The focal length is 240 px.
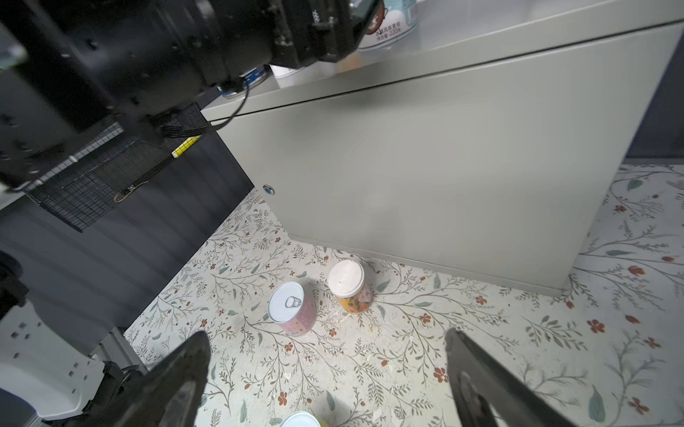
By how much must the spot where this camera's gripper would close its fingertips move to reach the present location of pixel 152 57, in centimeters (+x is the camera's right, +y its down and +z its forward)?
(-9.7, -12.9, 3.8)

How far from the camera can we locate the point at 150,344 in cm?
57.7

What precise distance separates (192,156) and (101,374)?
0.58 meters

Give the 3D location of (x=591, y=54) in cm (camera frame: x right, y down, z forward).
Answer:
(18.4, -10.0, 16.8)

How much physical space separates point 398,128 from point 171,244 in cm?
78.4

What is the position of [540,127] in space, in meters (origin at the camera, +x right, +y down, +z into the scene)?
(0.187, -0.067, 0.212)

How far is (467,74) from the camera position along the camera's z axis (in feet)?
0.68

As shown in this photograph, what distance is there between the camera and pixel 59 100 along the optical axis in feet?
0.41

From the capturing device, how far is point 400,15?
0.25 m

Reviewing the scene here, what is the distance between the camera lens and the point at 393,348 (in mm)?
383

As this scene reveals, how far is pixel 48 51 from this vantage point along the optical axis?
117 millimetres

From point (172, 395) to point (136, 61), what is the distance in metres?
0.15

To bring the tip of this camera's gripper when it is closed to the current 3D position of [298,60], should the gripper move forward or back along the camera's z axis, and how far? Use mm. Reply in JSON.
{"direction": "forward", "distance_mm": 61}

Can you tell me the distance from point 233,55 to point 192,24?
0.03 metres

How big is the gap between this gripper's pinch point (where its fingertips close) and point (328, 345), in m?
0.37

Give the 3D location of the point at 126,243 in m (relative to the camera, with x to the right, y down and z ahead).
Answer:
(-0.567, 0.094, 0.669)

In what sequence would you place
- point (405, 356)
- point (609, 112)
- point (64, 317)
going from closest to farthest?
point (609, 112)
point (405, 356)
point (64, 317)

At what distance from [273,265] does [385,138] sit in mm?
434

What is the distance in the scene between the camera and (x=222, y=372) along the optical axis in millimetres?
462

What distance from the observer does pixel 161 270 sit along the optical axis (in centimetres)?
74.8

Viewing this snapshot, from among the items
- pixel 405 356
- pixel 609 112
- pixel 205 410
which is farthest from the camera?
pixel 205 410

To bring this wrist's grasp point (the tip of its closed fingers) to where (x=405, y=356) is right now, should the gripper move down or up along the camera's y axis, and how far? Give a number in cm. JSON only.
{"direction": "down", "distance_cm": 16.4}

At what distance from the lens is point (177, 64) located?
0.14 meters

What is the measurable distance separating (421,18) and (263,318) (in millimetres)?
549

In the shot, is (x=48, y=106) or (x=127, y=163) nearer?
(x=48, y=106)

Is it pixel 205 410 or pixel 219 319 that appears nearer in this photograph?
pixel 205 410

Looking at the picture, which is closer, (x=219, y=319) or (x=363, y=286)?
(x=363, y=286)
